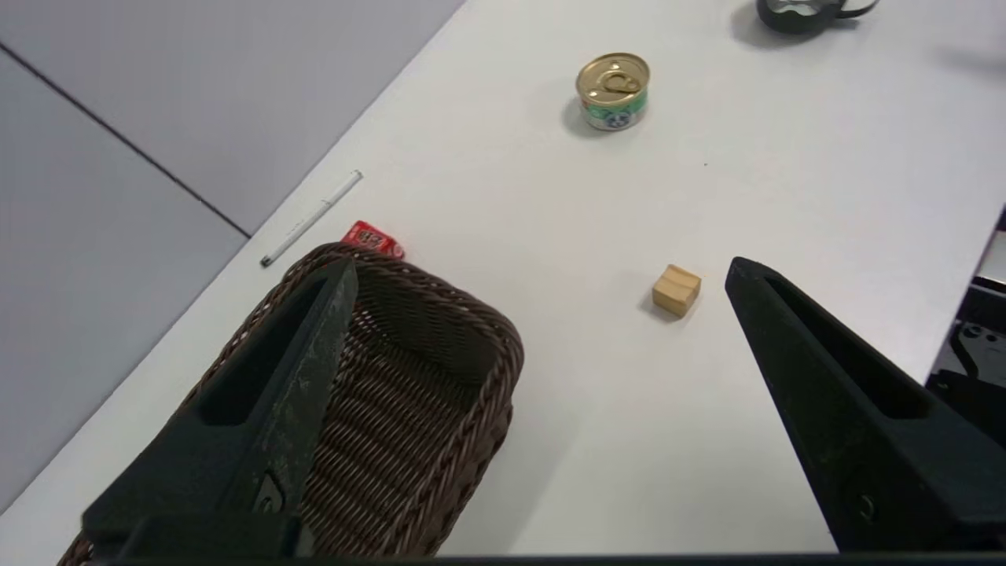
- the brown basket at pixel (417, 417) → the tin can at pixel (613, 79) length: 0.341 metres
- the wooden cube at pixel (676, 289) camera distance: 0.361 metres
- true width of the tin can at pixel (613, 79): 0.061 metres
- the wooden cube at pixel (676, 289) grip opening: 0.028 metres
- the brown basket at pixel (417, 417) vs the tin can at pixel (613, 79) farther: The tin can
